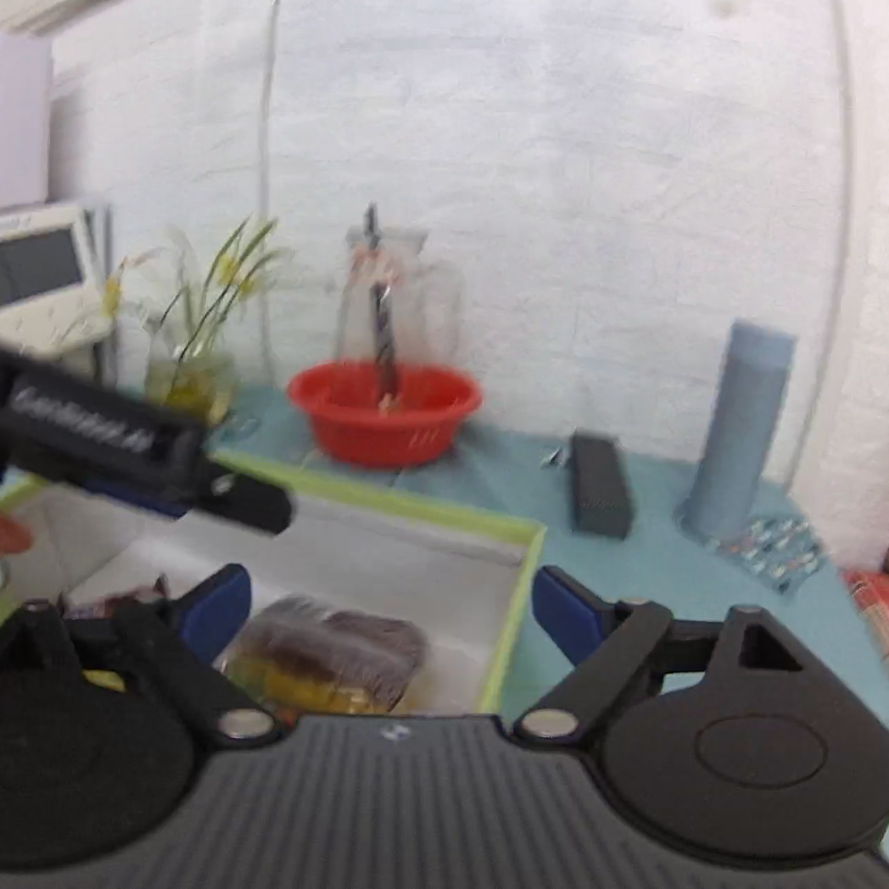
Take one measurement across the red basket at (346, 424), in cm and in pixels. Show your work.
Physical size ≈ 14.4 cm
Edges: (301, 409), (462, 421)
Size in the image = √((462 - 301)² + (421 - 409)²) = 161 px
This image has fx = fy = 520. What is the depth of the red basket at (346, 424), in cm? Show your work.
Distance from the camera = focal length × physical size / size in the image = 520 × 14.4 / 161 = 46.5 cm
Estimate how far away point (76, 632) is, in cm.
7.6
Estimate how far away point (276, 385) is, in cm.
67.1
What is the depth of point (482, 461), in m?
0.509
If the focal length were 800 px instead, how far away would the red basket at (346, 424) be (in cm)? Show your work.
Distance from the camera = focal length × physical size / size in the image = 800 × 14.4 / 161 = 71.6 cm
